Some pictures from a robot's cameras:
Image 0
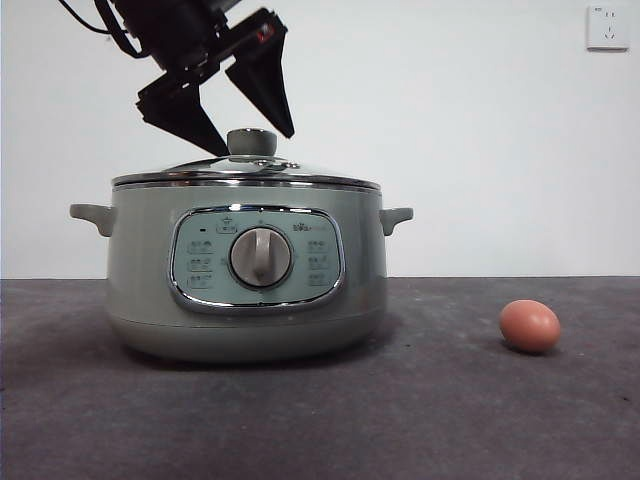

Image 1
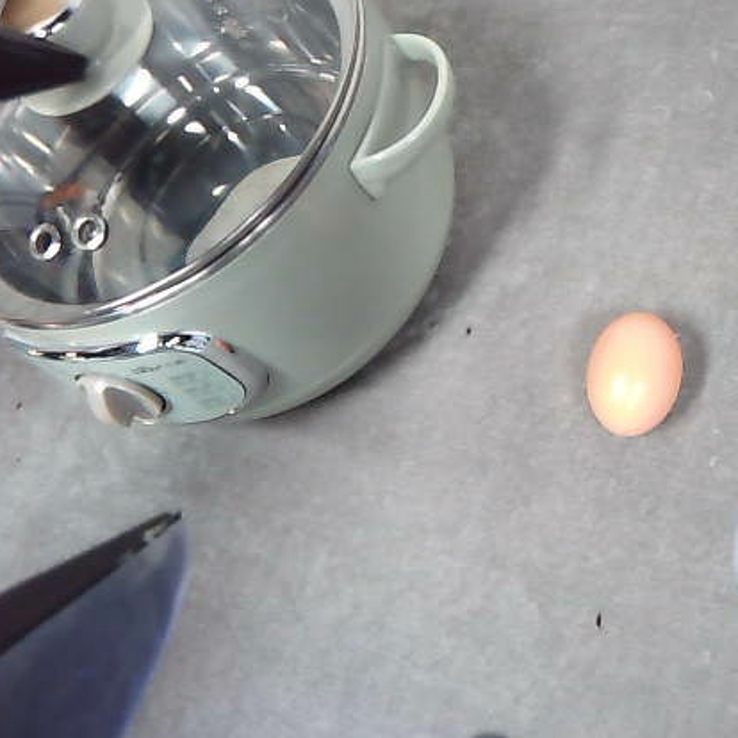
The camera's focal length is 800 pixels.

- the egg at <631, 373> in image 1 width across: 0.04 m
